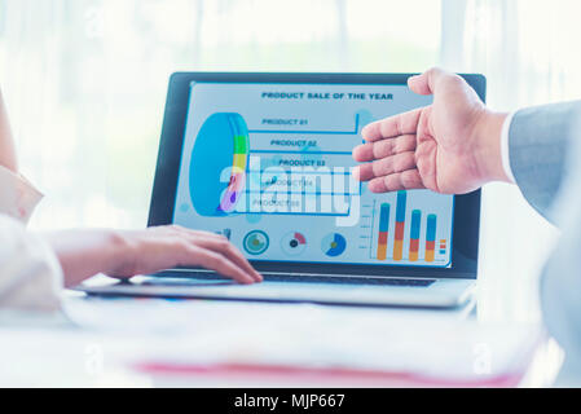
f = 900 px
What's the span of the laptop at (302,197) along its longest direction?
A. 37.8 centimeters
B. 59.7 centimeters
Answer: A.
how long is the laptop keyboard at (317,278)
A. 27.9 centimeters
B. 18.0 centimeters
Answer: A.
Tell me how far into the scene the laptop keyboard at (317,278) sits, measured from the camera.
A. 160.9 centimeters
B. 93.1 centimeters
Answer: B.
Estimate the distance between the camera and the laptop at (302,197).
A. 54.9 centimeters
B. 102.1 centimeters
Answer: B.
